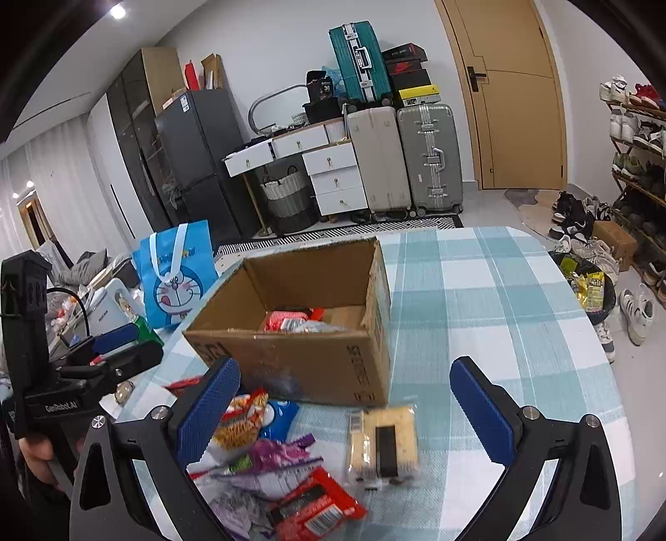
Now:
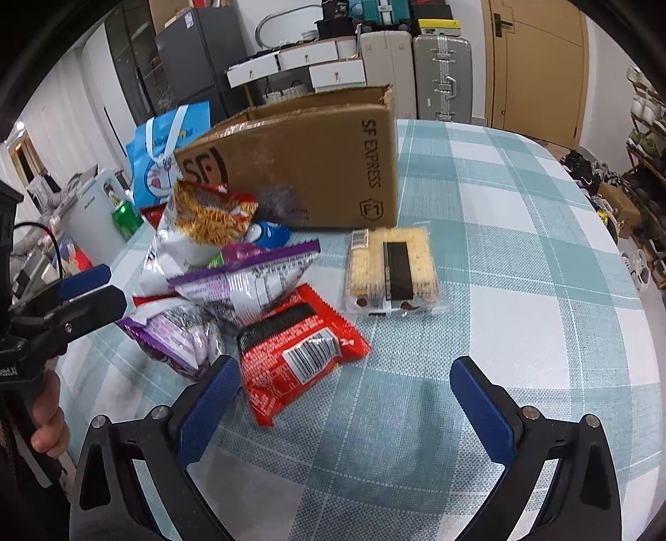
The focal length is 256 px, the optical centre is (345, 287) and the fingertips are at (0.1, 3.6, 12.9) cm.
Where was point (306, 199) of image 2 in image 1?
[308, 388]
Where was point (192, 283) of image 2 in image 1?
[230, 477]
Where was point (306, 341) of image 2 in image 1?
[320, 515]
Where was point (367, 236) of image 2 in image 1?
[362, 420]
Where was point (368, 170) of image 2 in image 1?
[357, 375]
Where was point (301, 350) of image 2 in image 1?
[316, 520]
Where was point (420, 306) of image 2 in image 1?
[404, 481]
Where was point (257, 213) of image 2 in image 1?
[268, 399]
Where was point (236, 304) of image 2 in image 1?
[266, 492]
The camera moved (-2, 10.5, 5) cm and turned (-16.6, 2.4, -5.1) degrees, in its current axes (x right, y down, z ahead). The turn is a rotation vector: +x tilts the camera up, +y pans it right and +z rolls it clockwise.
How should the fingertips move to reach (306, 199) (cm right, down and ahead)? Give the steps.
Same point in image 1: (308, 388)
Lens distortion: too large to triangulate
Estimated depth ≈ 21.7 cm
Right of the camera ≈ -3.5 cm
Down from the camera ≈ -7.9 cm
Offset = (right, down, depth) − fingertips = (-3.5, -7.9, 21.7) − (0.1, 3.6, 12.9) = (-3.6, -11.5, 8.8) cm
Between the fingers? no
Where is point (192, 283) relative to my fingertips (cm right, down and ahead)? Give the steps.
Same point in image 1: (230, 477)
Lens distortion: too large to triangulate
Estimated depth ≈ 14.6 cm
Right of the camera ≈ -10.0 cm
Down from the camera ≈ -0.3 cm
Offset = (right, down, depth) − fingertips = (-10.0, -0.3, 14.6) − (0.1, 3.6, 12.9) = (-10.1, -3.9, 1.7) cm
Between the fingers? no
